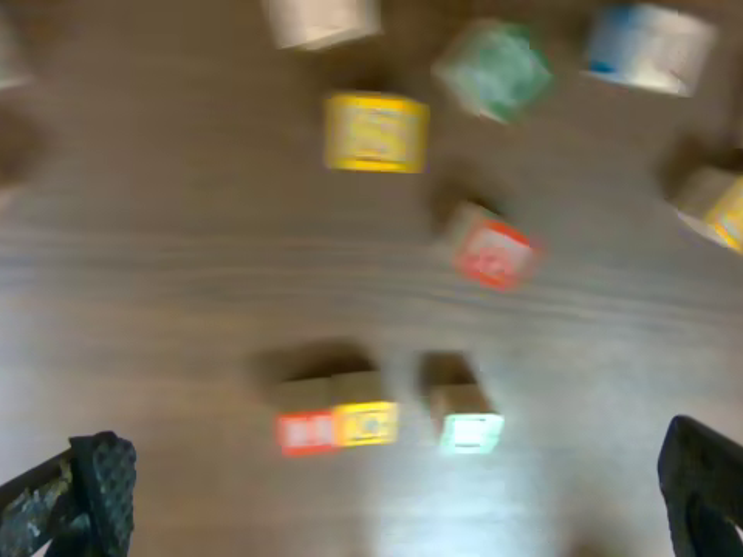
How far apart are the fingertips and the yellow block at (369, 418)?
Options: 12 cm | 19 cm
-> 19 cm
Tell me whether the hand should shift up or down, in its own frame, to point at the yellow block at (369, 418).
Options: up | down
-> down
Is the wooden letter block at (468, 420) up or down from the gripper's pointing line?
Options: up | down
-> down
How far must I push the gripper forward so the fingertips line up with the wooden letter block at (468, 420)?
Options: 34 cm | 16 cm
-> 16 cm
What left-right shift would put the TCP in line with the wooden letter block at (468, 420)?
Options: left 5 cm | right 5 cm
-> right 5 cm
